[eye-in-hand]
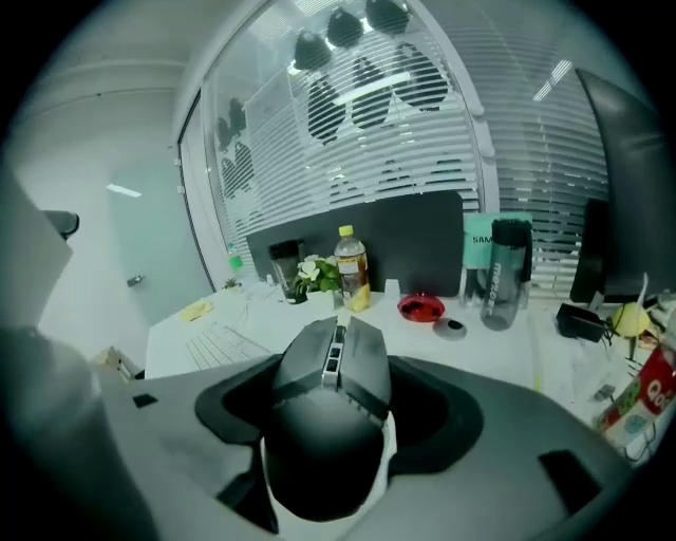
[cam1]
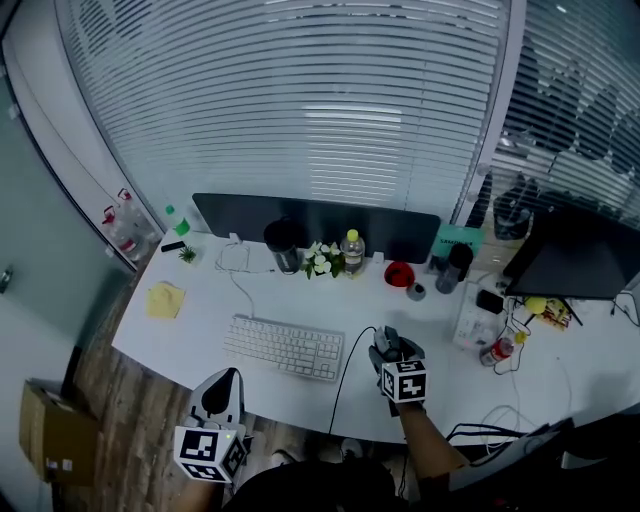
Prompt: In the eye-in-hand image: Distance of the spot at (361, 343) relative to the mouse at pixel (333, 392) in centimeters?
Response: approximately 3.6 cm

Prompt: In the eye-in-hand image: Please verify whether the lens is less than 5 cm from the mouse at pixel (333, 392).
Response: no

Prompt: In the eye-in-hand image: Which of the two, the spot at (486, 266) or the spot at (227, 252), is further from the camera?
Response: the spot at (227, 252)

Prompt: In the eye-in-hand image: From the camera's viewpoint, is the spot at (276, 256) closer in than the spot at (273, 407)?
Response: no

